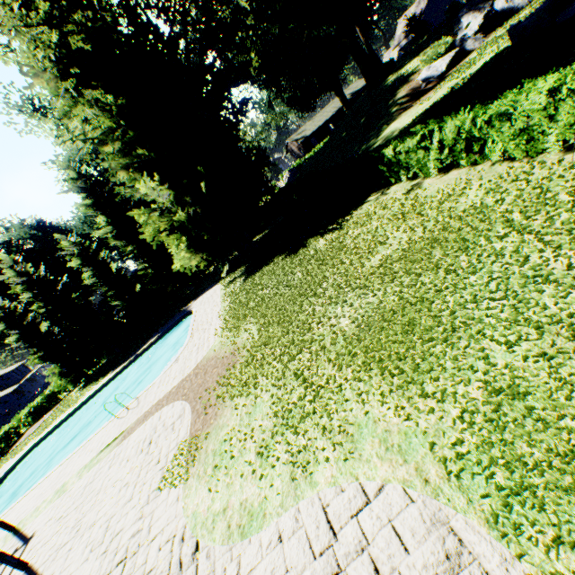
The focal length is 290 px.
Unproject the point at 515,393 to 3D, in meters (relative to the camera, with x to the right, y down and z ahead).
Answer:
(3.05, 1.42, 3.85)

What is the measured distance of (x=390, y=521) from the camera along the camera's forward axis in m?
3.73

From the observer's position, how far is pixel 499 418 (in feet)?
12.4

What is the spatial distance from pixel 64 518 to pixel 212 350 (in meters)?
7.34

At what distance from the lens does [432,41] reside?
2812 centimetres

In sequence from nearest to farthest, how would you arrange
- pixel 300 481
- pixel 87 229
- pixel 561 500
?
1. pixel 561 500
2. pixel 300 481
3. pixel 87 229

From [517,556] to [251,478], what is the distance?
4.42 m

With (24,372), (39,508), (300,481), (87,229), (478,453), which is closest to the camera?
(478,453)

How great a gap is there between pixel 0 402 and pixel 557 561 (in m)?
86.8

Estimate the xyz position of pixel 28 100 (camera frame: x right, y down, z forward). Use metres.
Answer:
(-24.92, -18.01, 27.64)

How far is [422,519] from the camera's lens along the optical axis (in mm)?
3531

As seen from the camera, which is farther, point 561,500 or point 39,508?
point 39,508

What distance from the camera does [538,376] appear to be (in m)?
3.88

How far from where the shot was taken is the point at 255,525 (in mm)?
4965

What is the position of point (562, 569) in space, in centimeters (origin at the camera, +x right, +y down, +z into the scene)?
(250, 256, 261)

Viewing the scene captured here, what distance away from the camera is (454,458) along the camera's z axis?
3.81 m

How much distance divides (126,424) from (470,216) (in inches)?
612

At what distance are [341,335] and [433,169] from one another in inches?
337

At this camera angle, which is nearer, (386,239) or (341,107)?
(386,239)

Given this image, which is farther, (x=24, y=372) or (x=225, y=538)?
(x=24, y=372)

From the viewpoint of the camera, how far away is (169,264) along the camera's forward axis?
29969 millimetres

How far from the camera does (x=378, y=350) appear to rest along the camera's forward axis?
6.14 metres

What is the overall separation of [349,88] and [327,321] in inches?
2915
